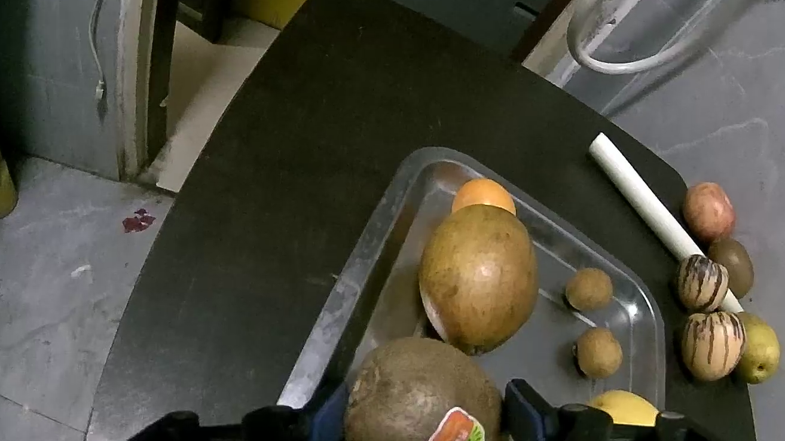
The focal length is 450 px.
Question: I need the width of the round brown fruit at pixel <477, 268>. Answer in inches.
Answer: Just about 2.0 in.

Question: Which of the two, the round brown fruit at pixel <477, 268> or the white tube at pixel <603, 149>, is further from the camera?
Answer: The white tube is more distant.

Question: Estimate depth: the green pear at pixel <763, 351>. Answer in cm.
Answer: 30.0 cm from the camera.

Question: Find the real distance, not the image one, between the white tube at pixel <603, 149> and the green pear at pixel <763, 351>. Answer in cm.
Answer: The distance is about 22.9 cm.

